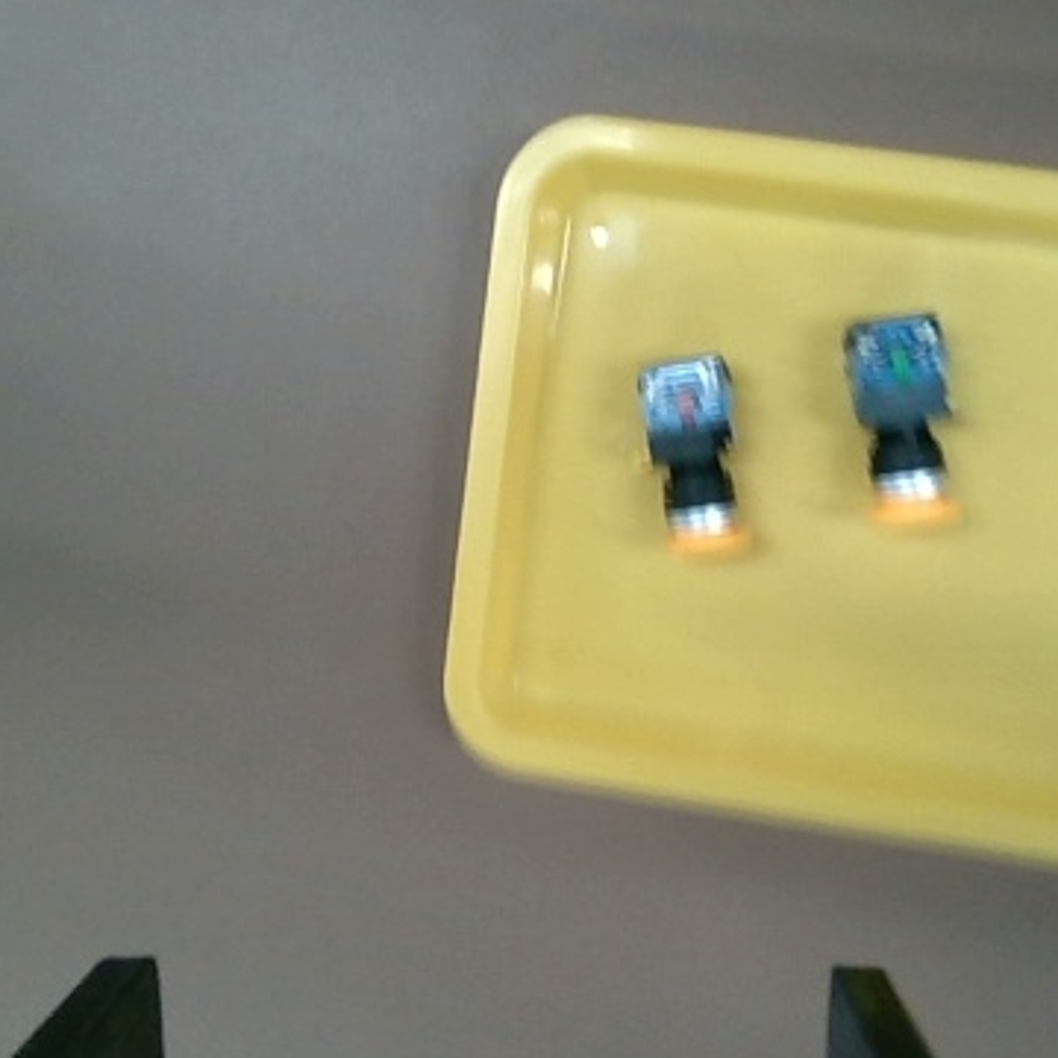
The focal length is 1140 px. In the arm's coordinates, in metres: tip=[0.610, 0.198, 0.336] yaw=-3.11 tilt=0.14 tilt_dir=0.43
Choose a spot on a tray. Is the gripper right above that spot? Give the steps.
Tray: pixel (518, 721)
Going straight down, the gripper lands at: (643, 587)
Error right in the image ≈ -0.054 m
Error up in the image ≈ -0.056 m
Image right, in the arm's axes = (cos(yaw), sin(yaw)) = (cos(-3.11), sin(-3.11)) = (-1.000, -0.032)
Image up, in the arm's axes = (-sin(yaw), cos(yaw)) = (0.032, -1.000)
Move = error right × image right + error up × image up = -0.054 × (-1.000, -0.032) + (-0.056) × (0.032, -1.000) = (0.052, 0.058) m
Goal = tip + move = (0.610, 0.198) + (0.052, 0.058) = (0.662, 0.256) m
Length of the move = √(0.052² + 0.058²) = 0.078 m
Lined up (within 0.02 m)? 0.078 ≥ 0.02, so no
